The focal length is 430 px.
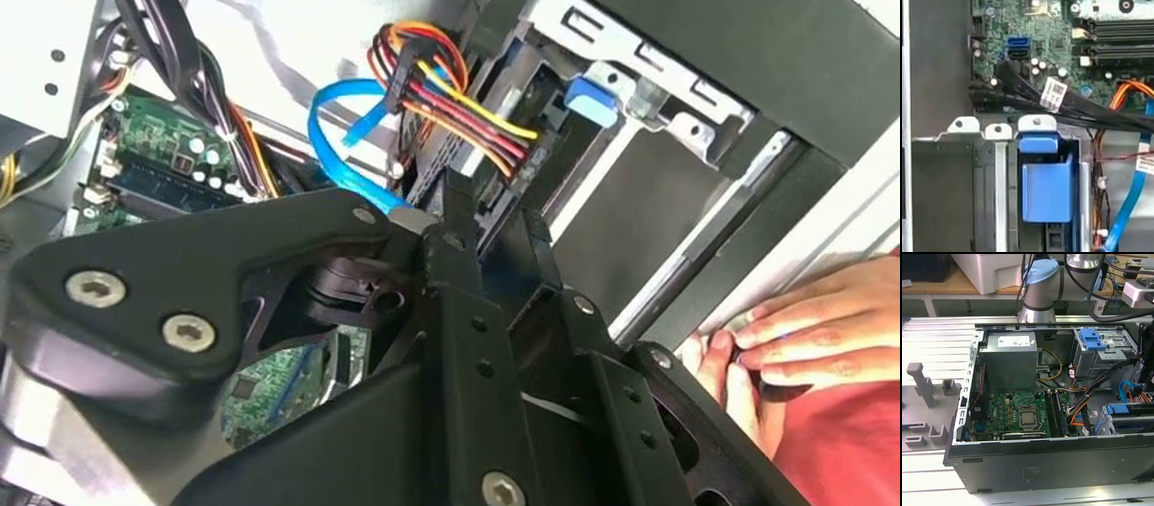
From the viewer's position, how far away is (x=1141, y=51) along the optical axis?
0.317m

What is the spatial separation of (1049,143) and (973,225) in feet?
0.612

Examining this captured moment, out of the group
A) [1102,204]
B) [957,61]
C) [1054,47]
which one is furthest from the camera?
[1054,47]

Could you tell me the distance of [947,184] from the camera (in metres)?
0.297

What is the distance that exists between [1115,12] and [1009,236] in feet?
0.666

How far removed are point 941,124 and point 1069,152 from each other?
0.101 m

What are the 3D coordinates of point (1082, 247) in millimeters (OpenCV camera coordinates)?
(26, 57, 199)

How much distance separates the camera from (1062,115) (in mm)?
274

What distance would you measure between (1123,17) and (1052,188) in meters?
0.185

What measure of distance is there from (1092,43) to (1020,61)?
57mm

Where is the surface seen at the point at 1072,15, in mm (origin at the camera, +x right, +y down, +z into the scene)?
(35, -85, 336)

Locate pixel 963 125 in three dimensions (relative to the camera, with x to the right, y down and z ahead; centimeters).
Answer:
(-2.9, 0.0, 20.0)

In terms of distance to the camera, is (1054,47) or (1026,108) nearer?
(1026,108)

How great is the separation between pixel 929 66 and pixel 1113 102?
0.119m

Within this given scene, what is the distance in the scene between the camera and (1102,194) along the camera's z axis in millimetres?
274

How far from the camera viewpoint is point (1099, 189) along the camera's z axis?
0.272m

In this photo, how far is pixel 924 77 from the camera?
251 millimetres

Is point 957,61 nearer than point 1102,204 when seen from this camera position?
No

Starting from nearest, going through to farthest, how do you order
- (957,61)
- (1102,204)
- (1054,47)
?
(1102,204) < (957,61) < (1054,47)

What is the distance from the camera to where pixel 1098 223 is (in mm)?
269

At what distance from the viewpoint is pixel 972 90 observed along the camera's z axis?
0.329 meters

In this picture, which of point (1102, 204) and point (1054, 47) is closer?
point (1102, 204)

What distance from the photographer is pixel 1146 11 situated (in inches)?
12.76
